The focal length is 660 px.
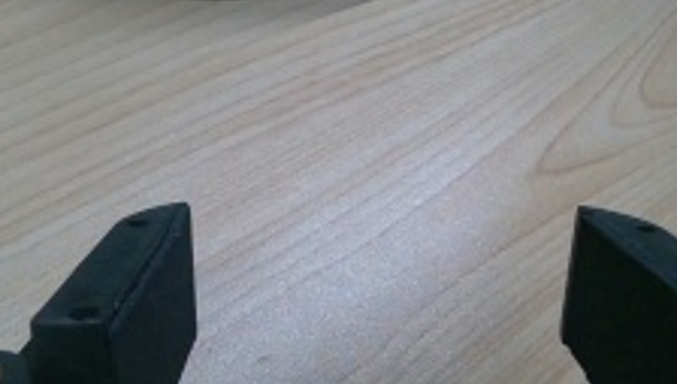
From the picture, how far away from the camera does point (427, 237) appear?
15.0 cm

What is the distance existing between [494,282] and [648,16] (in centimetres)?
12.2

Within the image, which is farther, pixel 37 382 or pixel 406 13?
pixel 406 13

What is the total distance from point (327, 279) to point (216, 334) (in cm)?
2.6

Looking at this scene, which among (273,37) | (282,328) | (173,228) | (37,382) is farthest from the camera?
(273,37)

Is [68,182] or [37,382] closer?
[37,382]

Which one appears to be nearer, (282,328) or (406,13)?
(282,328)

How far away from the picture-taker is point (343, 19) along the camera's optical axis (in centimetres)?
19.9

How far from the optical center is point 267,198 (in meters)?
0.15

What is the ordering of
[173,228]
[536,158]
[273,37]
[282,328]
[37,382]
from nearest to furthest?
[37,382], [173,228], [282,328], [536,158], [273,37]

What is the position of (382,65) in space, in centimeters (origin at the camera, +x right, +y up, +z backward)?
(1.2, 3.6, -18.7)

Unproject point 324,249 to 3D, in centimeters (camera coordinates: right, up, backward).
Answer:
(-0.3, -1.3, -14.5)

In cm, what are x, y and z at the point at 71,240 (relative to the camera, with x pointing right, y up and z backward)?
(-5.8, -1.1, -14.1)

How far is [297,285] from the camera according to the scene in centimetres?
13.9

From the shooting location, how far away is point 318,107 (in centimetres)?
17.4

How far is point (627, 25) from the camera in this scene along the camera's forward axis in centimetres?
21.0

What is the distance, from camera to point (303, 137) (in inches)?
6.55

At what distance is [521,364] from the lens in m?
0.13

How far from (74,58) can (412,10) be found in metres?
0.10

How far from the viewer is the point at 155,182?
6.02 inches

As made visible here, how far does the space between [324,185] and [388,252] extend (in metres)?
0.02

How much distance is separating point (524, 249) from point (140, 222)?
0.299ft

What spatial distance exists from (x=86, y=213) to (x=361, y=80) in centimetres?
8.1
